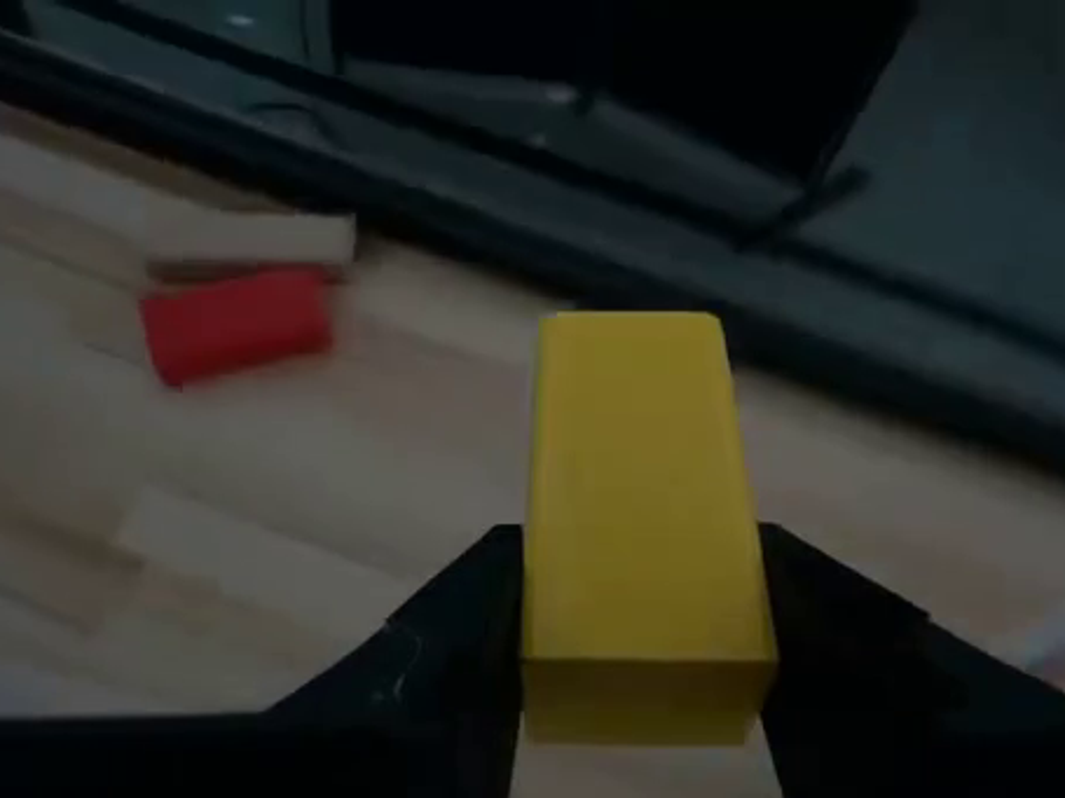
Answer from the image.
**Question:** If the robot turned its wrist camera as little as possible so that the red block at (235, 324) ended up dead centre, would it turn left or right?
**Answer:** left

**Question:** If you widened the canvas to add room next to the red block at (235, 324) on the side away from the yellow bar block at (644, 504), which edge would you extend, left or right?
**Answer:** left

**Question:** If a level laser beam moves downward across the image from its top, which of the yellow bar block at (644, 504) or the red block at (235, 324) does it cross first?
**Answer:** the red block

